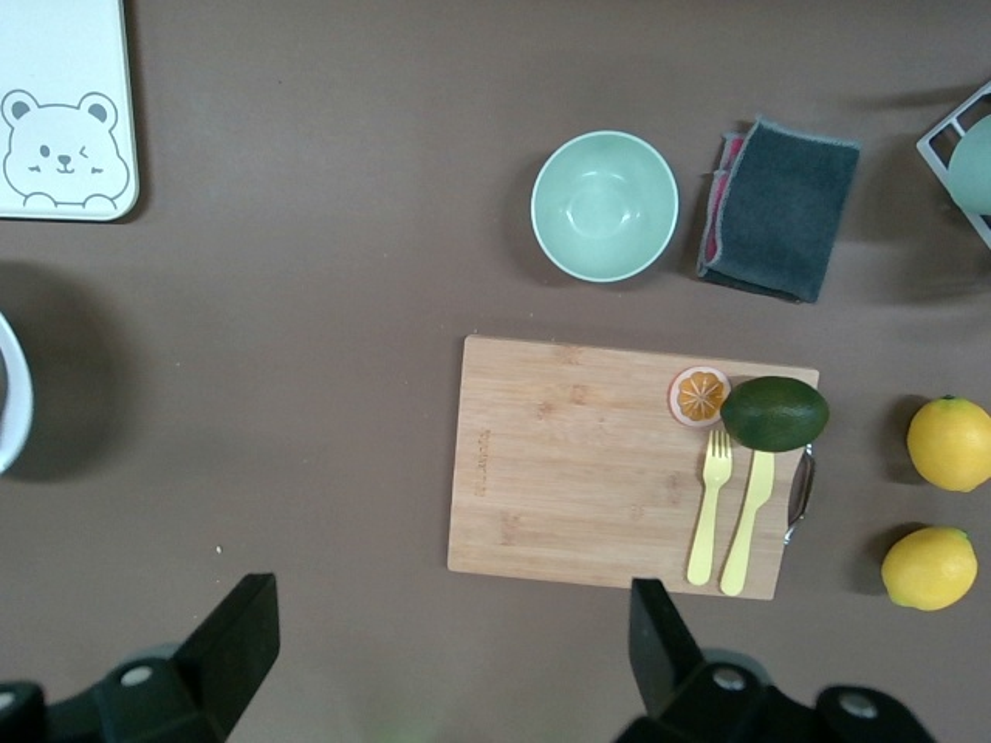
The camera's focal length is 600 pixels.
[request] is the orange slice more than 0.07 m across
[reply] No
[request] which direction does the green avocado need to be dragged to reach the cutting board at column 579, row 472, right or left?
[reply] Left
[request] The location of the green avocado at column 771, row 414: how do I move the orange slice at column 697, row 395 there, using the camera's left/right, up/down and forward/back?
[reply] 0.045 m right / 0.014 m down / 0.052 m back
